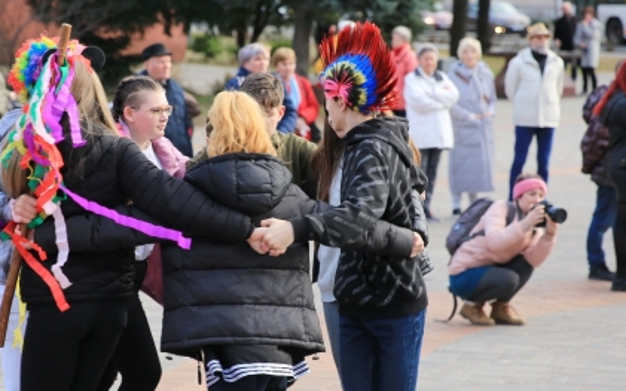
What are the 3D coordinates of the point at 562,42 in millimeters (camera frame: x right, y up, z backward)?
(5863, 3599, -30106)

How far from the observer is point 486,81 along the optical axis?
13950mm

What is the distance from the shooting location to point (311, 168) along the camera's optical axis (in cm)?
539

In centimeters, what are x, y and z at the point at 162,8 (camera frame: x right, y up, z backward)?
(-288, 360, -2428)

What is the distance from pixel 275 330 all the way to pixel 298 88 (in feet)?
24.7

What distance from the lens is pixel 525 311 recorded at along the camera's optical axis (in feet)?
30.8

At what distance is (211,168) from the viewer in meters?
4.30

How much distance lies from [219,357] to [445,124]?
921cm

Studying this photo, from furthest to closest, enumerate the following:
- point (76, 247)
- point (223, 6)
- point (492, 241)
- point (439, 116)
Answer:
point (223, 6) → point (439, 116) → point (492, 241) → point (76, 247)

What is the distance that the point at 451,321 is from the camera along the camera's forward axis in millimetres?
9031

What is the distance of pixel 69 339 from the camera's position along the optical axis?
432cm

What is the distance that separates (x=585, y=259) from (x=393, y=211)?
7163 millimetres

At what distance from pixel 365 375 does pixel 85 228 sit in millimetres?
1244

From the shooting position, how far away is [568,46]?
30097 millimetres

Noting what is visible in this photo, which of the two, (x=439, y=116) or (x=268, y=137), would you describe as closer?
(x=268, y=137)

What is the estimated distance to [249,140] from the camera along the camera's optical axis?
4341mm

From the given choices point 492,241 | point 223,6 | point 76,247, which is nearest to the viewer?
point 76,247

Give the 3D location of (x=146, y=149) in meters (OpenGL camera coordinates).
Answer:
(-0.67, 0.19, -5.12)

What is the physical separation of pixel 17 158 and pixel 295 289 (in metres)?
1.07

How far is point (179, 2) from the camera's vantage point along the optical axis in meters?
24.2

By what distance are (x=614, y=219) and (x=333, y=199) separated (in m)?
5.90

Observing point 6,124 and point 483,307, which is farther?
point 483,307
